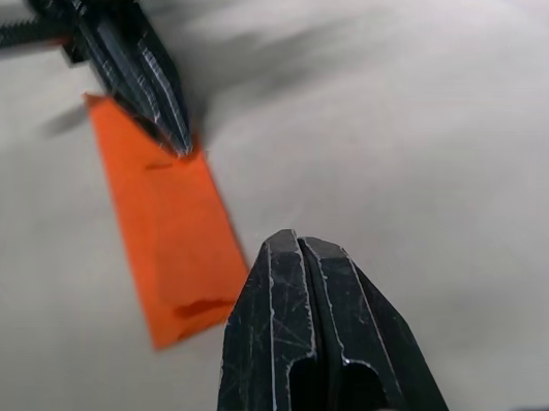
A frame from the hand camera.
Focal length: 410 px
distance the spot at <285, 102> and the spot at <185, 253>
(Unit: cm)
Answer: 8.7 centimetres.
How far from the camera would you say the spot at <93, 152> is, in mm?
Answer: 176 millimetres.
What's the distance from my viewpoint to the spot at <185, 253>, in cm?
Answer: 14.0 centimetres.
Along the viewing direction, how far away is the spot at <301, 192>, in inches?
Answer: 6.1 inches.
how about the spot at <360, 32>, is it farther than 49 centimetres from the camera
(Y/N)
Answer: N.
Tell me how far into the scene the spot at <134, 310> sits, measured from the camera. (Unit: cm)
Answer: 12.9 centimetres.
